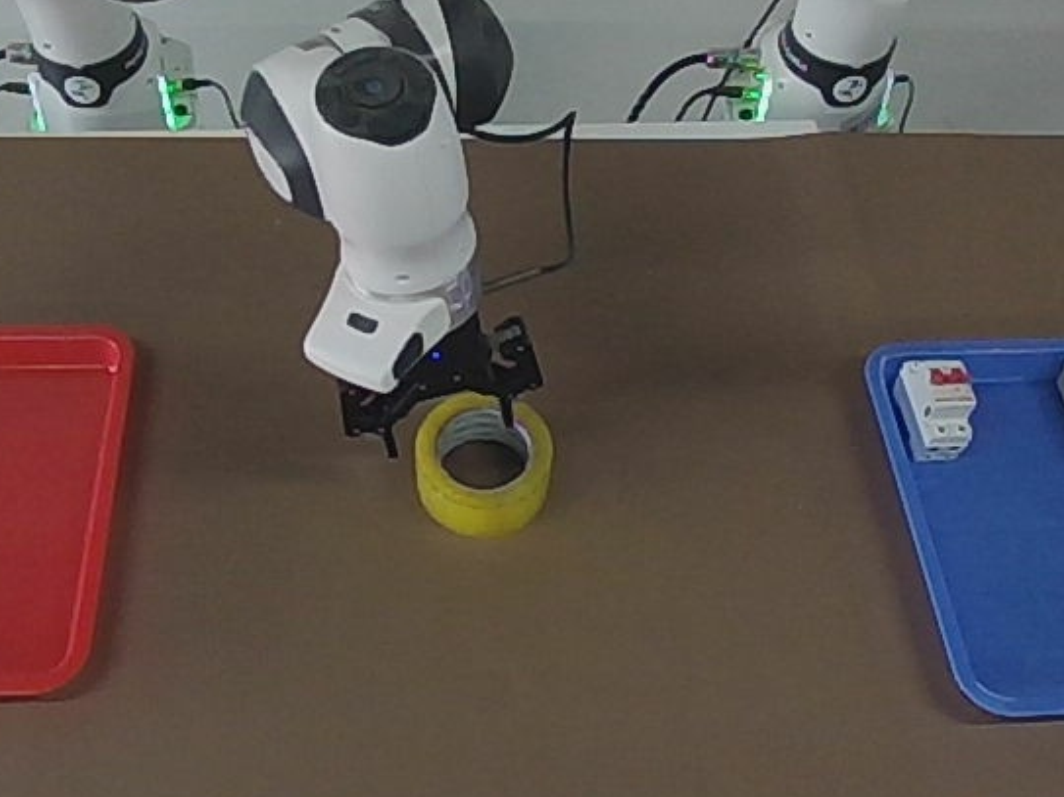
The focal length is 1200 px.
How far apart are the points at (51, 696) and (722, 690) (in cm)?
49.7
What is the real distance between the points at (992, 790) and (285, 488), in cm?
58.3
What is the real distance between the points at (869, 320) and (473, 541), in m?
0.432
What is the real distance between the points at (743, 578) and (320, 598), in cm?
33.7
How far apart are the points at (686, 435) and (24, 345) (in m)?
0.584
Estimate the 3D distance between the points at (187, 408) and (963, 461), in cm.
66.5
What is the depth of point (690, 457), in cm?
102.6
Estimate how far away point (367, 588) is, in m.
0.947
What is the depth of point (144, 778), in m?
0.859
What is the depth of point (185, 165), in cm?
121.5
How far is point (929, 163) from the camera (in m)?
1.229
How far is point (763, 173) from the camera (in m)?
1.224
